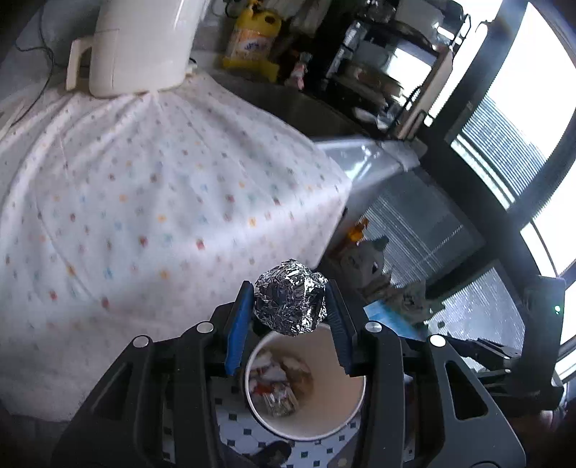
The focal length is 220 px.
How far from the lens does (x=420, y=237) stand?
76.0 cm

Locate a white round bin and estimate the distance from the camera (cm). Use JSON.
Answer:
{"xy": [342, 407], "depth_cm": 33.8}

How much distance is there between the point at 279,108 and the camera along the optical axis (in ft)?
1.998

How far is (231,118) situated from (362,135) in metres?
0.347

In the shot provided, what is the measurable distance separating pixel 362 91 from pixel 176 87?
1.578ft

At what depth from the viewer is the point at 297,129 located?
625 millimetres

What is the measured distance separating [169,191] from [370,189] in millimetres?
445

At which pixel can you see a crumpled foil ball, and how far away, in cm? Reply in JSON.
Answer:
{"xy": [290, 297], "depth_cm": 10.8}

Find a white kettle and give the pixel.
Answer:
(140, 43)

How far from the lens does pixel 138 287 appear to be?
129 mm

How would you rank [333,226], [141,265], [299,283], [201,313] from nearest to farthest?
[299,283] < [141,265] < [201,313] < [333,226]

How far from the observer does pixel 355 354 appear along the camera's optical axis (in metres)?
0.064

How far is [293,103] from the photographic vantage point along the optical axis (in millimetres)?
591

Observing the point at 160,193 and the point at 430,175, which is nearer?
the point at 160,193

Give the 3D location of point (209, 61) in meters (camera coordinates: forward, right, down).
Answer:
(0.488, -0.233, -0.507)

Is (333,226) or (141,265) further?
(333,226)

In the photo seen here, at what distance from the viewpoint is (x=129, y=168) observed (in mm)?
176

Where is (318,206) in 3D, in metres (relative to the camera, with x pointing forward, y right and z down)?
(0.261, 0.036, -0.030)

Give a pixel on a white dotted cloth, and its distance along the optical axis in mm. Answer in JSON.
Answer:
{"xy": [144, 202], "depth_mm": 162}

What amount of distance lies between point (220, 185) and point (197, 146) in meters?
0.074

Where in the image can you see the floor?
(234, 428)

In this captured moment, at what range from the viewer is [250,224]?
0.641ft
